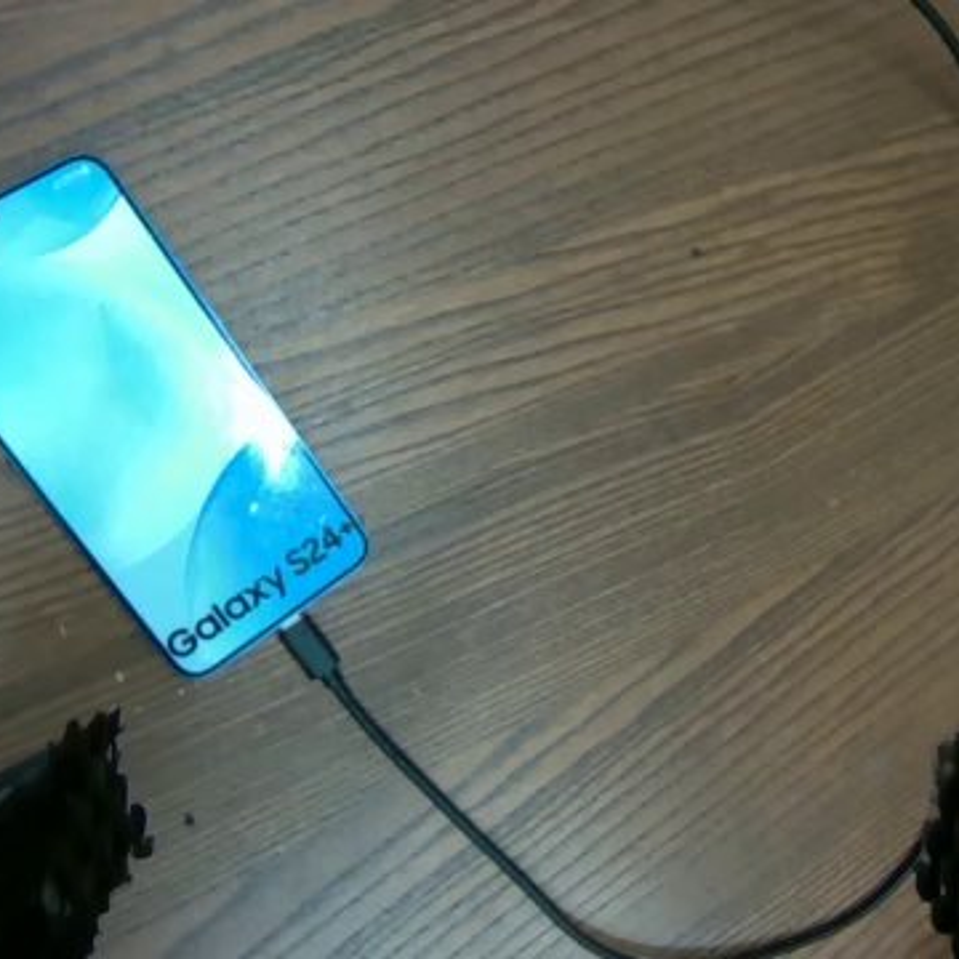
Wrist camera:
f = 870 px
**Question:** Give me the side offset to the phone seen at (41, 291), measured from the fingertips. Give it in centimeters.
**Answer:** 15.2 centimeters to the left.

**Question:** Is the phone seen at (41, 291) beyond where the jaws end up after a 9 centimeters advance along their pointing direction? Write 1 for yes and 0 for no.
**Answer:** 1

